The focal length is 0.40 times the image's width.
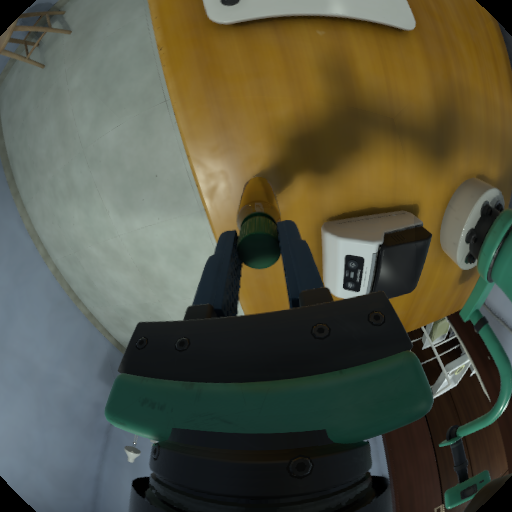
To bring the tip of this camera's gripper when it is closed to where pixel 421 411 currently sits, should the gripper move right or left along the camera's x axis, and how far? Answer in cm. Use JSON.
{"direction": "right", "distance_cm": 2.9}

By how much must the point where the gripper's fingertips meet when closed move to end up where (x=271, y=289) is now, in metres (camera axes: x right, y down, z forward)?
(0.020, 0.057, 0.160)

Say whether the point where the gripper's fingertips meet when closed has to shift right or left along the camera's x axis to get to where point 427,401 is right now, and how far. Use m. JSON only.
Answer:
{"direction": "right", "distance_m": 0.031}

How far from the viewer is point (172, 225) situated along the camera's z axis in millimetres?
1058

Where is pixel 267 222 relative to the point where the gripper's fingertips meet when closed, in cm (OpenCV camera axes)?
(0.4, -0.8, -0.9)

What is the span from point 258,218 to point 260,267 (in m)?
0.03

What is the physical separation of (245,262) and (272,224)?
26mm

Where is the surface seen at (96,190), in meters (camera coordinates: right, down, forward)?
(-0.956, -0.393, 0.911)

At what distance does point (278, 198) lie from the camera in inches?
8.16

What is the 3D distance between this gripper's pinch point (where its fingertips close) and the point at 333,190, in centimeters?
12.8

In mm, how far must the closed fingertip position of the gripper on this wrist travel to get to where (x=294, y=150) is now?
115

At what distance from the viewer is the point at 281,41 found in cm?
11.2

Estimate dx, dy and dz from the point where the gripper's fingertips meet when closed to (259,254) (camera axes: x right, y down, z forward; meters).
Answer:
(0.000, 0.010, -0.013)

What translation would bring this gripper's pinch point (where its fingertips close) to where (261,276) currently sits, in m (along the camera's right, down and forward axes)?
(0.005, 0.037, 0.147)

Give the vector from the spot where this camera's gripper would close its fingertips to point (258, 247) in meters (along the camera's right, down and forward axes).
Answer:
(-0.001, 0.006, -0.015)

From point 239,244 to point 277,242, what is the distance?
0.77 inches

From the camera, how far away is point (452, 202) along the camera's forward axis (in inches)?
7.27

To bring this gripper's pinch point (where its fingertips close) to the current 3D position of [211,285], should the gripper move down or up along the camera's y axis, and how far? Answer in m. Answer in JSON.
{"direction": "down", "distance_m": 0.022}

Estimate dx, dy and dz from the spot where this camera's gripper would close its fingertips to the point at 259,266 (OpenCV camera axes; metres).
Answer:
(0.000, 0.016, -0.008)

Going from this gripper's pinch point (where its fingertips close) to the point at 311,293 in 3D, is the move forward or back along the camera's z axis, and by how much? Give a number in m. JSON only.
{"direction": "back", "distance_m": 0.059}
